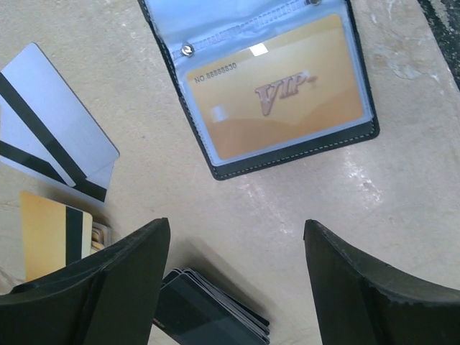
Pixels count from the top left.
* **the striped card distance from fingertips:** 15.2cm
